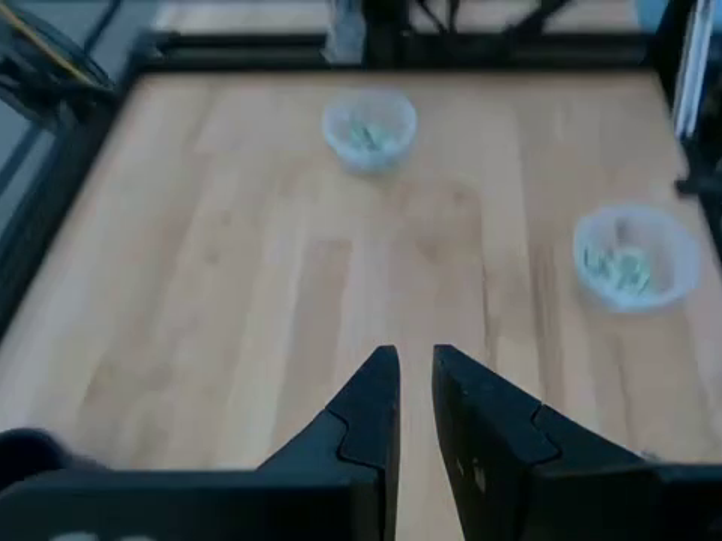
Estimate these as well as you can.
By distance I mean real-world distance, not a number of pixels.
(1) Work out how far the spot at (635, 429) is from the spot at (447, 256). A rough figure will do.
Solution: The segment joining the spot at (635, 429) and the spot at (447, 256) has a length of 23 cm.
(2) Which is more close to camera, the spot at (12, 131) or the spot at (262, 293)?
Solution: Of the two, the spot at (12, 131) and the spot at (262, 293), the one nearest the camera is the spot at (262, 293).
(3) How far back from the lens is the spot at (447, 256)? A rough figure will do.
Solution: The camera depth at the spot at (447, 256) is 51 cm.
